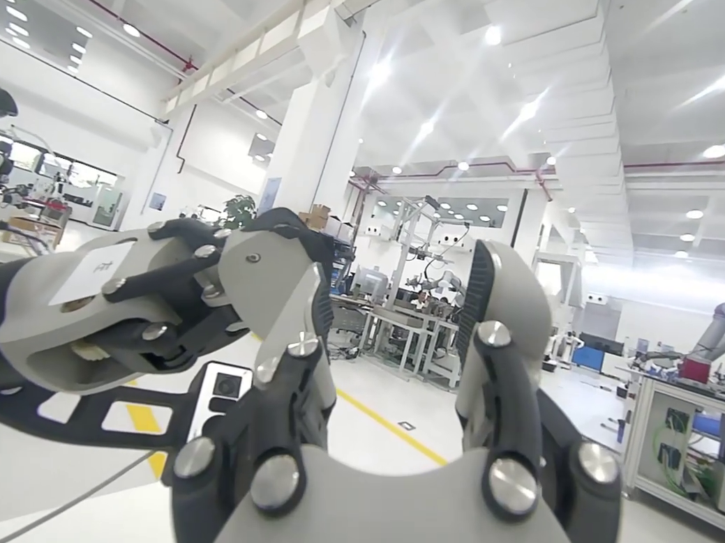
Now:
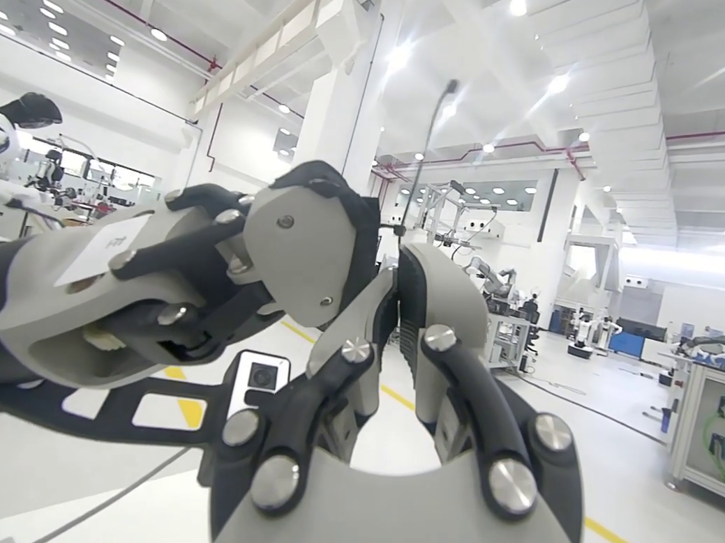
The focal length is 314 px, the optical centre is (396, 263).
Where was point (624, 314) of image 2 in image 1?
[586, 329]
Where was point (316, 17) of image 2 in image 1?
[298, 28]
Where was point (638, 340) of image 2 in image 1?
[598, 354]
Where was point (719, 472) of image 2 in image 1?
[666, 480]
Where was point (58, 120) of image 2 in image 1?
[13, 112]
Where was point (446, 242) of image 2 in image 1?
[420, 256]
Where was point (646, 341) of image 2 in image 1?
[606, 355]
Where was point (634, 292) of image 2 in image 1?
[595, 308]
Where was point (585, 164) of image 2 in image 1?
[552, 186]
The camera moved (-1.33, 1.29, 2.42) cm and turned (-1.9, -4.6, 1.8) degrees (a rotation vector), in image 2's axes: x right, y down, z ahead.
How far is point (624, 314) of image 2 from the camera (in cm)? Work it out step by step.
In image 1: (586, 329)
Lens distortion: small
With the camera's turn undone = (586, 329) rotated by (1.9, 4.6, -1.8) degrees = (623, 315)
Shift in x = 623 - 624 = -1 px, too small to triangulate
Depth by eye ≈ 659.3 cm
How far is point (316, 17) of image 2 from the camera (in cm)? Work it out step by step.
In image 1: (298, 28)
Lens distortion: small
With the camera's turn undone = (298, 28) rotated by (1.9, 4.6, -1.8) degrees = (315, 20)
Shift in y = 20 - 17 = 3 px, too small to triangulate
Depth by eye ≈ 465.6 cm
